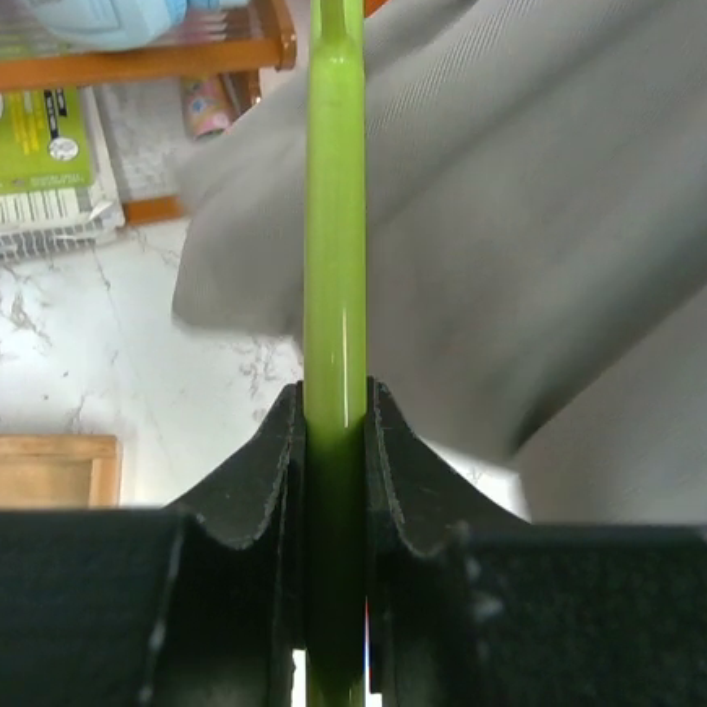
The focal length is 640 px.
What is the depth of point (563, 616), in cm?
3.1
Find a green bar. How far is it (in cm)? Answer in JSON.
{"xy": [333, 202], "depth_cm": 12.1}
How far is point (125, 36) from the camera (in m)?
0.392
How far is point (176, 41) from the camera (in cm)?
44.6
